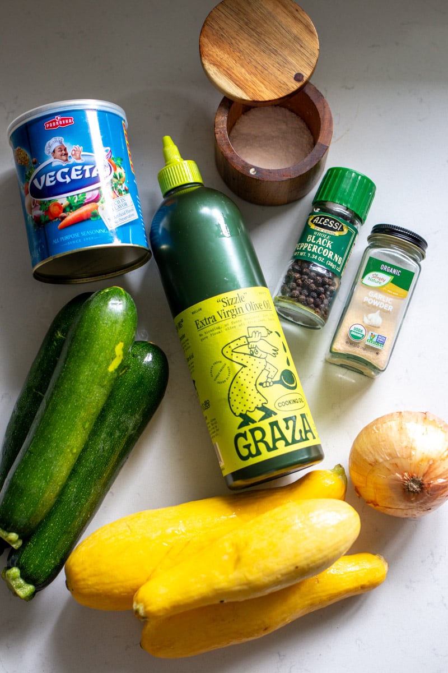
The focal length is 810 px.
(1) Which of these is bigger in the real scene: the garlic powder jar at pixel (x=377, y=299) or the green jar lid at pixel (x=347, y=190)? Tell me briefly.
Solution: The garlic powder jar, at its longest.
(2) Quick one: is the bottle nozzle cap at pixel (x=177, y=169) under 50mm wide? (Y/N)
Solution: Y
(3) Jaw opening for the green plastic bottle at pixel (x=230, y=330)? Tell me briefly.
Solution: Roughly 64mm.
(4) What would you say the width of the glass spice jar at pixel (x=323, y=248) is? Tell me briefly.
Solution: Something like 36mm.
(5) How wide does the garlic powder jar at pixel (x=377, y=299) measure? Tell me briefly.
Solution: 40mm or so.
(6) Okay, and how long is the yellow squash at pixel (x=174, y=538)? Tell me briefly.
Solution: 190mm end to end.
